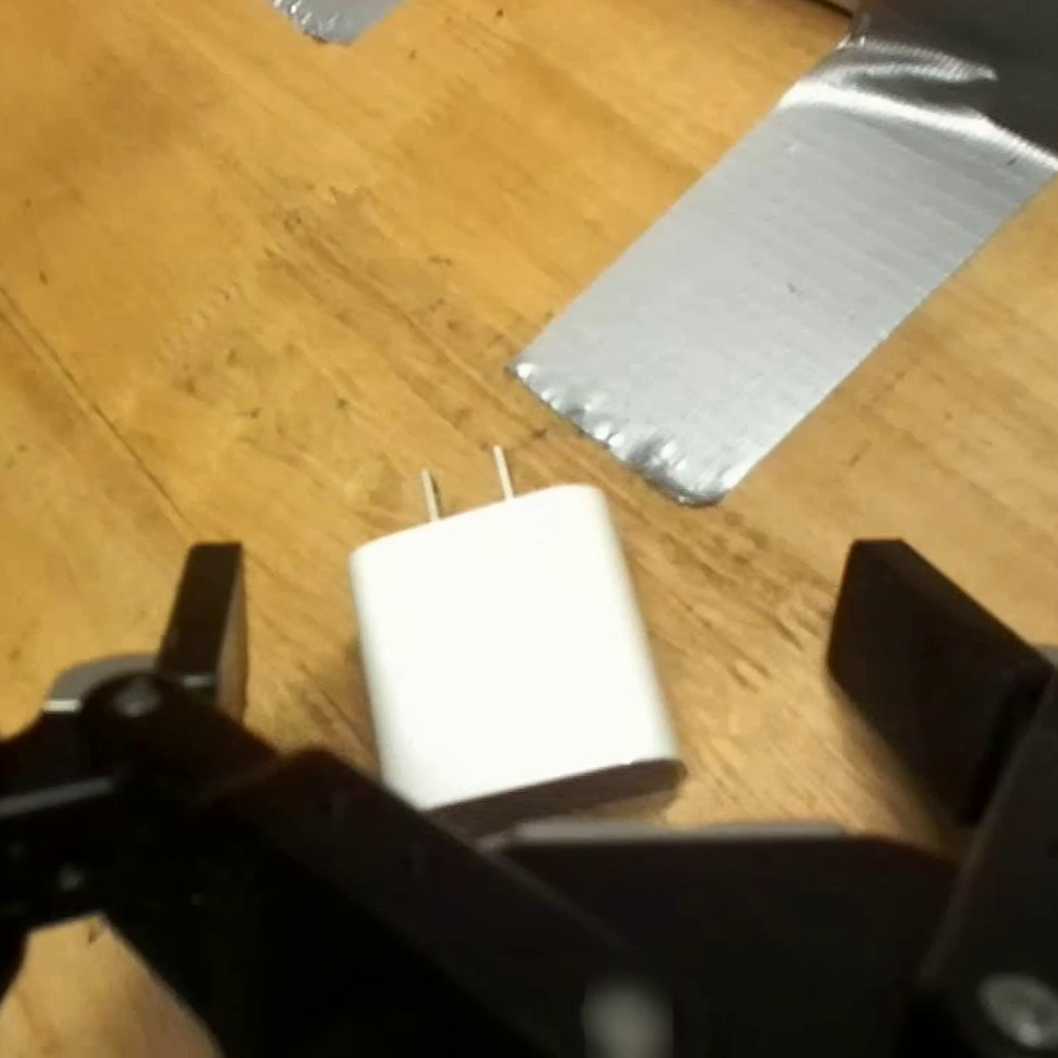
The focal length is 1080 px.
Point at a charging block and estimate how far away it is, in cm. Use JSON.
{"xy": [519, 707], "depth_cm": 15.6}
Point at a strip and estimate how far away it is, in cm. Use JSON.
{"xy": [917, 137], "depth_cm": 19.8}
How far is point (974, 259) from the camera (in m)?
0.186
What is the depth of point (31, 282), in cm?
26.5
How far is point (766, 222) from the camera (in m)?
0.202
